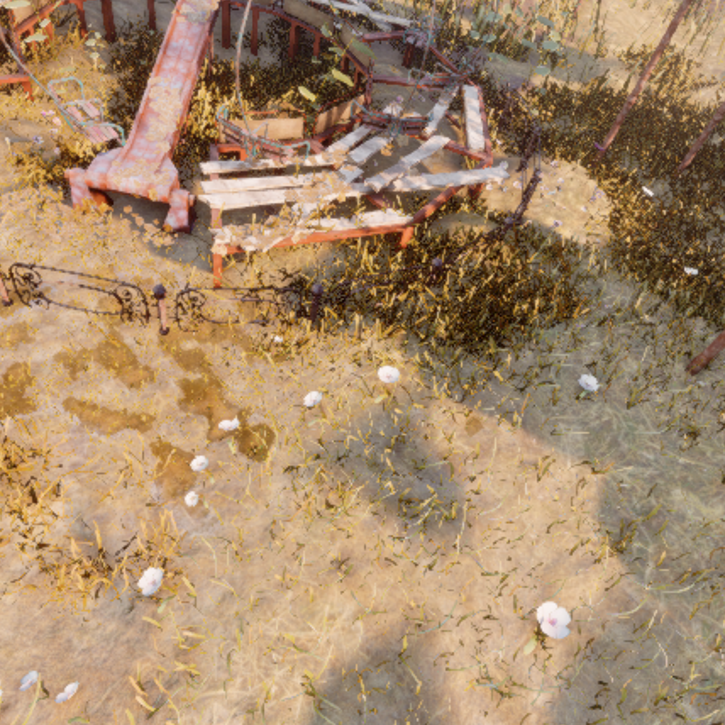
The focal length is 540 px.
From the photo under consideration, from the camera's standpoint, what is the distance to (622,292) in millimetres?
8751

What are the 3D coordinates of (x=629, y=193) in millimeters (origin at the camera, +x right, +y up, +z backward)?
(6078, 3826, -12784)

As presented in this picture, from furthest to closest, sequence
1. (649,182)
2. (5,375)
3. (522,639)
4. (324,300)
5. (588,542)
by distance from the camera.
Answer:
(649,182)
(324,300)
(5,375)
(588,542)
(522,639)

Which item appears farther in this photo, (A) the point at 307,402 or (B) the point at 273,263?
(B) the point at 273,263

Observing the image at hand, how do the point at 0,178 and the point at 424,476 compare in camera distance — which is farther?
the point at 0,178

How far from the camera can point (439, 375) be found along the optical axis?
7244mm

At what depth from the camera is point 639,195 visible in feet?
43.2

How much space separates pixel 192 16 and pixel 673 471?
10.4 m

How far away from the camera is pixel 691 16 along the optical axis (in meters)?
22.1

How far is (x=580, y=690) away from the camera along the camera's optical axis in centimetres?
501

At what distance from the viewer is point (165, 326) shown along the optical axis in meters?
7.07

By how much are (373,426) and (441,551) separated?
66.3 inches

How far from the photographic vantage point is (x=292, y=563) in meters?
5.32

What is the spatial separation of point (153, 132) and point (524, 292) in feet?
20.7

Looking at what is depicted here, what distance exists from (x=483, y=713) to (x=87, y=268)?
23.8 ft

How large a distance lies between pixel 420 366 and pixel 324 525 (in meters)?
2.56

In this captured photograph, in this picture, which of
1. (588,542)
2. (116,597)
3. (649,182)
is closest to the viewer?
(116,597)

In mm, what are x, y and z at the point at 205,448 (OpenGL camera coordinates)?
(-1805, -989, -6127)

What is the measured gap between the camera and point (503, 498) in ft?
19.7

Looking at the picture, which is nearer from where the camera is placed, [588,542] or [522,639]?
[522,639]

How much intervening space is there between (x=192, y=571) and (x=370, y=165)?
377 inches

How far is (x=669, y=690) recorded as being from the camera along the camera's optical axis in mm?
5146

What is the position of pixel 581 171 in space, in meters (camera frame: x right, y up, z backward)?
(4.92, 4.27, -12.60)
